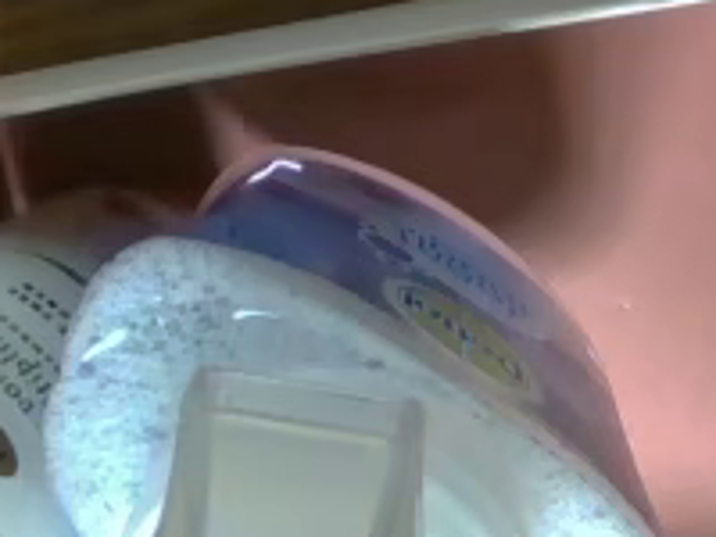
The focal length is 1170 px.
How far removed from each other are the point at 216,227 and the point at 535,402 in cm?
4.1

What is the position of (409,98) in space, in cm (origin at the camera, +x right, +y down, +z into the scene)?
(1.0, -3.7, 25.4)

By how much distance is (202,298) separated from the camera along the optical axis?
12.8 centimetres

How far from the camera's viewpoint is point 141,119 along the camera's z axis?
25.9 cm

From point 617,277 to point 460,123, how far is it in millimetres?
49

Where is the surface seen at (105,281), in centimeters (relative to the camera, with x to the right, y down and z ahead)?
(-3.0, 0.1, 13.4)

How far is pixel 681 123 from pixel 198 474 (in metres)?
0.173

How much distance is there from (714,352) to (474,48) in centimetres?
8.6

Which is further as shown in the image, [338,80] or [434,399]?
[338,80]

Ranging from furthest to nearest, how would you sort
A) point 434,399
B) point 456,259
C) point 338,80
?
1. point 338,80
2. point 456,259
3. point 434,399

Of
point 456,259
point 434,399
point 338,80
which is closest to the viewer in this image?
point 434,399

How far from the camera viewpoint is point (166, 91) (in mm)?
256

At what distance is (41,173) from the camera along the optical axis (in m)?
0.265

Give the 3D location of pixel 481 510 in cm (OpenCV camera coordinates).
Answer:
(1.3, 2.5, 12.4)

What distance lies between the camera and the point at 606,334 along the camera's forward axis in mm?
266

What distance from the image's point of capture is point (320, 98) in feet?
0.839

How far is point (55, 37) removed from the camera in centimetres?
25.6

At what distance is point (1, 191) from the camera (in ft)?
0.855

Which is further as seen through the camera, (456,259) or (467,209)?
(467,209)

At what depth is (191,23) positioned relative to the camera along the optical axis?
0.253 metres

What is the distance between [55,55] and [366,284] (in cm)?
15.2

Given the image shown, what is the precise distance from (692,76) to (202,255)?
0.499ft
